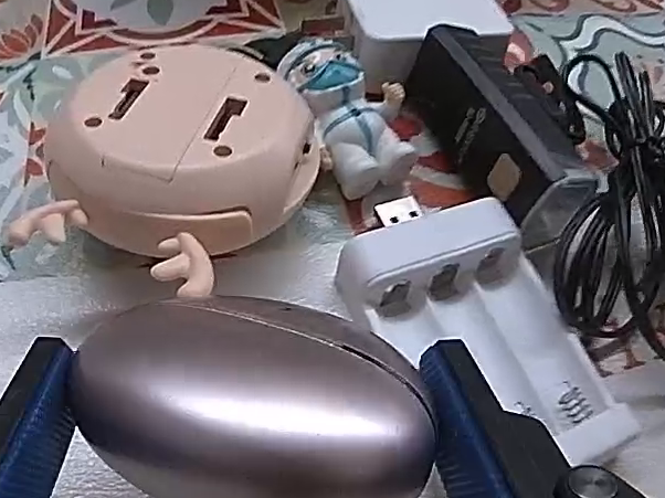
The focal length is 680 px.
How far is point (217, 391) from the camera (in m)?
0.093
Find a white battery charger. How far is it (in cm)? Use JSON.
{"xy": [477, 314], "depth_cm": 15.8}
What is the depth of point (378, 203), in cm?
18.7
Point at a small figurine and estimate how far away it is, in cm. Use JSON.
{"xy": [356, 115], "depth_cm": 18.7}
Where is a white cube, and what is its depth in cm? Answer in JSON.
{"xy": [422, 27], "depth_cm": 20.9}
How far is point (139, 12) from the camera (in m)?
0.257
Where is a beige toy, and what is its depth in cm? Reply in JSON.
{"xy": [179, 159], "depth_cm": 15.1}
